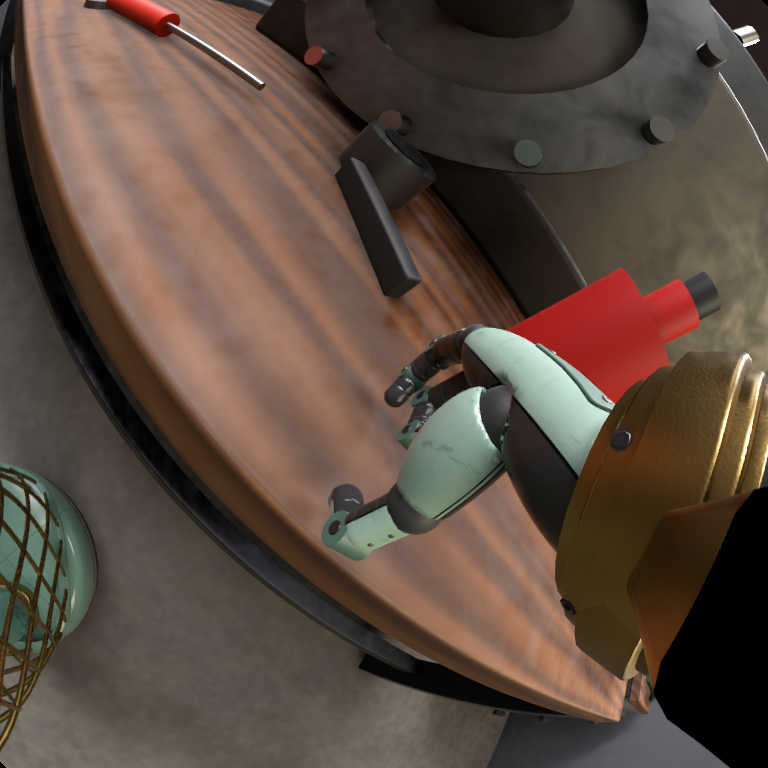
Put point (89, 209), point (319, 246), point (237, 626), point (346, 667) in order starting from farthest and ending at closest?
point (346, 667), point (237, 626), point (319, 246), point (89, 209)

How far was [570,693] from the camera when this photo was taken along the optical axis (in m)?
0.205

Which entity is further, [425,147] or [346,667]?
[346,667]

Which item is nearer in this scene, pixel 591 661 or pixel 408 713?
pixel 591 661

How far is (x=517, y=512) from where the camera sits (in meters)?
0.243

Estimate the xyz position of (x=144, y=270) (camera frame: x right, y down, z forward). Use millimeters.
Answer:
(-105, -50, 109)

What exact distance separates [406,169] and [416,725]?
5.630 feet

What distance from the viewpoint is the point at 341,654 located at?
2.685 ft

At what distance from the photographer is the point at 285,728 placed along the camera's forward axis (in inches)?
22.03

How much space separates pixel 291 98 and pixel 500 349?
40.7 cm

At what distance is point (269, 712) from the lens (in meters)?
0.568

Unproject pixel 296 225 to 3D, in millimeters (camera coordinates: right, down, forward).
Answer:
(-57, -104, 190)

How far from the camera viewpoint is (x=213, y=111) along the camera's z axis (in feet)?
0.570

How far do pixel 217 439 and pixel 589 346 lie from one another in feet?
0.882

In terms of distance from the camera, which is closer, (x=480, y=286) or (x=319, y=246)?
(x=319, y=246)

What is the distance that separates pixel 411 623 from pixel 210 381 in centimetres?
15.3

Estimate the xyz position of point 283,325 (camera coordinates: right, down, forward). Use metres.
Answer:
(-0.050, -0.029, 0.154)

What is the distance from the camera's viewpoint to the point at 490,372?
3.41 inches

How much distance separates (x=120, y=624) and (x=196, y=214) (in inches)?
37.39

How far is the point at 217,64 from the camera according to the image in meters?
0.203

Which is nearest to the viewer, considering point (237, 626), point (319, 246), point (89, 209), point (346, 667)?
point (89, 209)

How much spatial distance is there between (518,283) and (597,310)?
242 millimetres

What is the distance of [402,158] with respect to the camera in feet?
0.784
